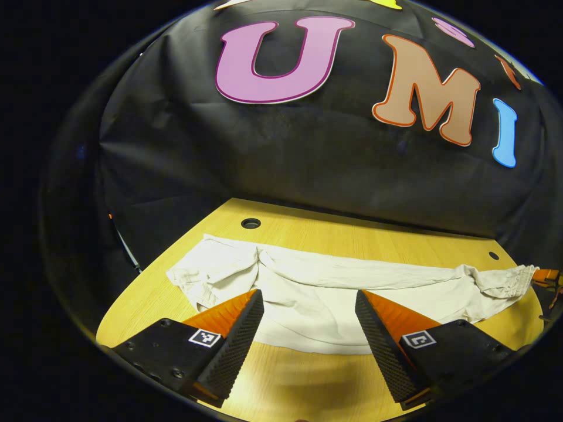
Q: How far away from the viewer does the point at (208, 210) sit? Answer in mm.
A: 629 mm.
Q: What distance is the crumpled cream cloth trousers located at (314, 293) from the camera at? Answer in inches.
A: 11.6 in.
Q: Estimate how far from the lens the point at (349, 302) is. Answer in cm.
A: 27.5 cm.
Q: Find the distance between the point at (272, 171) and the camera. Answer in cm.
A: 46.2 cm.
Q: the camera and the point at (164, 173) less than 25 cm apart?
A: No.
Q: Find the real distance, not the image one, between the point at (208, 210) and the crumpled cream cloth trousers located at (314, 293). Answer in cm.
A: 48.6 cm.
